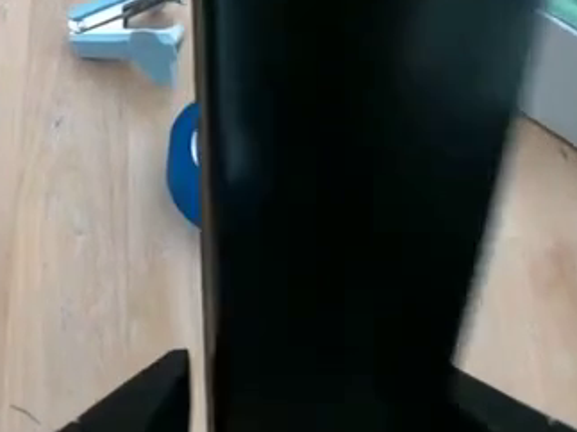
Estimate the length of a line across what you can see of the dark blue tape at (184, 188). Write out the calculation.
Physical size ≈ 4.4 cm
Edges: (181, 113), (185, 217)
Size in the image = sqrt((185 - 181)^2 + (217 - 113)^2) = 104 px
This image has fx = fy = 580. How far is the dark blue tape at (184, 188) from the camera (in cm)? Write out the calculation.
Distance from the camera = focal length * physical size / size in the image = 580 * 4.4 / 104 = 24.5 cm
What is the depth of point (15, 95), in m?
0.265
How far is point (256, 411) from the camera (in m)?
0.078
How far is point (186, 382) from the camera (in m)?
0.095
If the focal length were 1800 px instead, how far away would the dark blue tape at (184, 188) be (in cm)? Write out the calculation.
Distance from the camera = focal length * physical size / size in the image = 1800 * 4.4 / 104 = 76.2 cm
